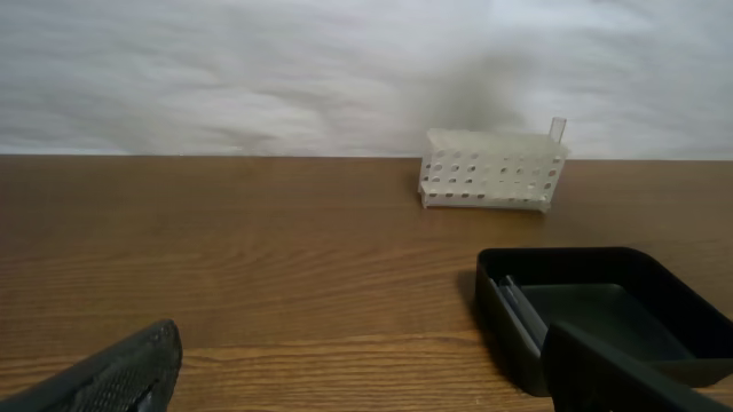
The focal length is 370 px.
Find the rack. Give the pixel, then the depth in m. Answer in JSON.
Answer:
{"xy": [490, 169], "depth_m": 0.484}

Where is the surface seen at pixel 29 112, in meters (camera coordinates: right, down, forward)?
(-0.495, -0.141, 0.550)

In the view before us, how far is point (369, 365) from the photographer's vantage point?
0.948 feet

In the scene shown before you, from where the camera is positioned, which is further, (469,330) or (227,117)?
(227,117)

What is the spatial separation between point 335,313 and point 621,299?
0.948ft

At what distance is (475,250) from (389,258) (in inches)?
4.11

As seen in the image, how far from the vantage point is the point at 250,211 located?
47.2 cm

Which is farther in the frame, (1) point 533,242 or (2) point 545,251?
(1) point 533,242

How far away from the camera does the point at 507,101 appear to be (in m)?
0.623

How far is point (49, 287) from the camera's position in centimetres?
33.8

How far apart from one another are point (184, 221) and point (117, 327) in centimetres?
16.4

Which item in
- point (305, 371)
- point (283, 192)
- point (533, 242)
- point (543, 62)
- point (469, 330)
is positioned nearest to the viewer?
point (305, 371)

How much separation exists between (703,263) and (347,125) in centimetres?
50.7

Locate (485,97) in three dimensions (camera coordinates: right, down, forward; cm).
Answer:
(20.8, -18.2, 61.6)

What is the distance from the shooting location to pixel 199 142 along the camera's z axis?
60.1 cm

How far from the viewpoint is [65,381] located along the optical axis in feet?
0.210

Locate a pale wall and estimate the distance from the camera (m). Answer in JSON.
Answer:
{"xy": [229, 69], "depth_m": 0.549}

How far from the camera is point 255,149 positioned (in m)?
0.617

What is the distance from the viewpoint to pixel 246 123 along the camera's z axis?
0.594 m
